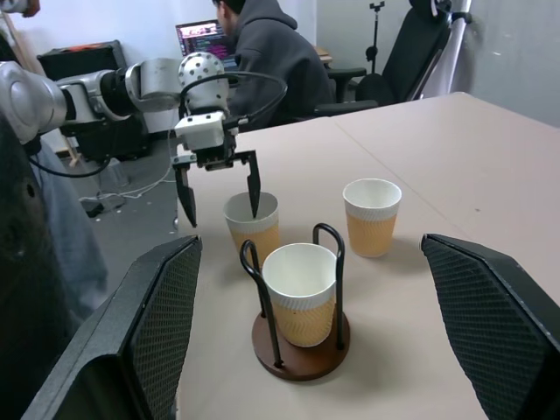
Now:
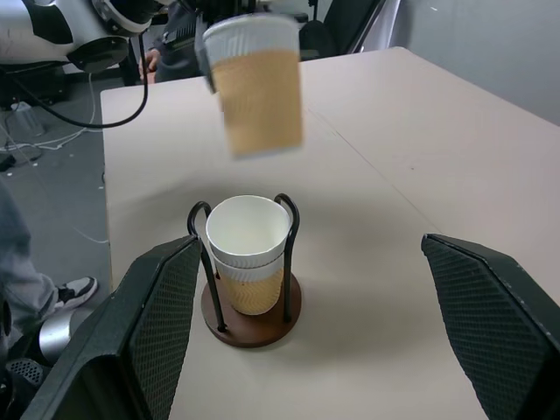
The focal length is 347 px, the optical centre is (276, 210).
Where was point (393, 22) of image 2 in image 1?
[453, 69]
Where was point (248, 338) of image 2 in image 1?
[302, 371]
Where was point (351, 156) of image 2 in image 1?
[409, 197]
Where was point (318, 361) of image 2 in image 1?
[373, 400]
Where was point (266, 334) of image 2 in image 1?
[319, 367]
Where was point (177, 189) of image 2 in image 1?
hidden
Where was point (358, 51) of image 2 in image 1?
[417, 98]
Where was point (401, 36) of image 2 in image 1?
[462, 82]
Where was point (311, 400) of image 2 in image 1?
out of view
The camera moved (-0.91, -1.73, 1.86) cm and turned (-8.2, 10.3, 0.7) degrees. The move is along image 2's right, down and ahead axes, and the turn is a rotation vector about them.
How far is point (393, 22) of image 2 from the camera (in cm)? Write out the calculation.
Match in image 1: (453, 69)
Lens distortion: small
With the camera's turn undone = (453, 69) rotated by (8.2, -10.3, -0.7) degrees = (387, 18)
Shift in x = 387 - 393 = -6 px, too small to triangulate
Estimated depth: about 111.0 cm
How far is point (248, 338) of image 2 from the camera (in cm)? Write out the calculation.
Match in image 1: (302, 371)
Lens distortion: small
With the camera's turn undone = (302, 371) rotated by (8.2, -10.3, -0.7) degrees = (241, 314)
Shift in y = 314 - 338 = -24 px
Pixels from centre = 314 - 210 = 104 px
Depth = (focal length * move down - pixels from centre * move ahead) / shift = (347 * (-1.73) - 104 * 1.86) / (-24) = (-600.31 - 193.44) / (-24) = -793.75 / (-24) = 33.1 cm
